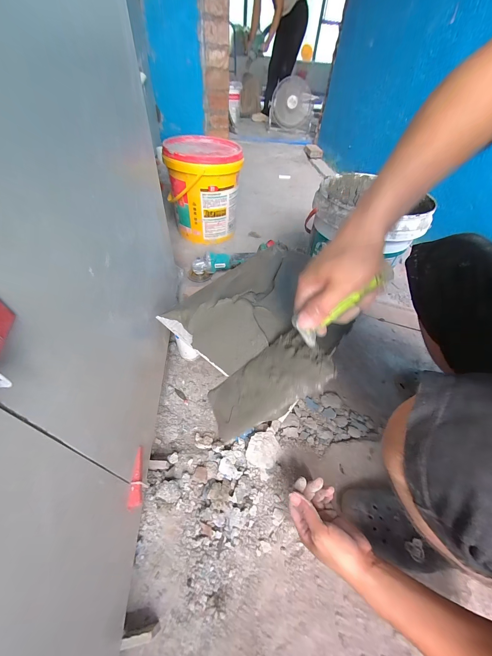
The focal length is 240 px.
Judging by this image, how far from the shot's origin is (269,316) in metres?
0.40

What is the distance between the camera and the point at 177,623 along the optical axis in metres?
0.35

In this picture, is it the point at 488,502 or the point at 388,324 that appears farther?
the point at 388,324

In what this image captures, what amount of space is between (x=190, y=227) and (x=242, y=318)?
31.25 inches

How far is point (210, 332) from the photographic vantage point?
403 mm

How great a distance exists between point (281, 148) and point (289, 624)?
2842mm

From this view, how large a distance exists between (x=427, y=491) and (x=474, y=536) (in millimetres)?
30

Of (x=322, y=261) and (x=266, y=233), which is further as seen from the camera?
(x=266, y=233)

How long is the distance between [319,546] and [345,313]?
319 mm

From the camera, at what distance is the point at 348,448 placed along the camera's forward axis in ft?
1.76

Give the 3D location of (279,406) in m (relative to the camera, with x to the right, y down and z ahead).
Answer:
(0.044, 0.102, 0.311)

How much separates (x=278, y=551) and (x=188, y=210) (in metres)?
1.07

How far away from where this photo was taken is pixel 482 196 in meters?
0.81

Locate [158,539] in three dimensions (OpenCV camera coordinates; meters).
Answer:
(-0.152, 0.365, 0.409)

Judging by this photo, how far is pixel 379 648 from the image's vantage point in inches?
13.64

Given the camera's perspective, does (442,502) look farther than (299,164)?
No

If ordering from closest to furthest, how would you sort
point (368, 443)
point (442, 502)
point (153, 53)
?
point (442, 502)
point (368, 443)
point (153, 53)

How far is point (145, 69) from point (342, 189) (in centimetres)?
151.8

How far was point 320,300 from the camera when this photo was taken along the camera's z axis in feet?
0.82

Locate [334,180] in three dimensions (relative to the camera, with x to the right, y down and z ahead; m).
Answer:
(0.273, -0.456, 0.733)

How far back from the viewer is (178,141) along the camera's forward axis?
3.104ft

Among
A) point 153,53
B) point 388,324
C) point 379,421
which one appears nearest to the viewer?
point 379,421

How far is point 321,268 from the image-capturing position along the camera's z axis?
0.825 feet
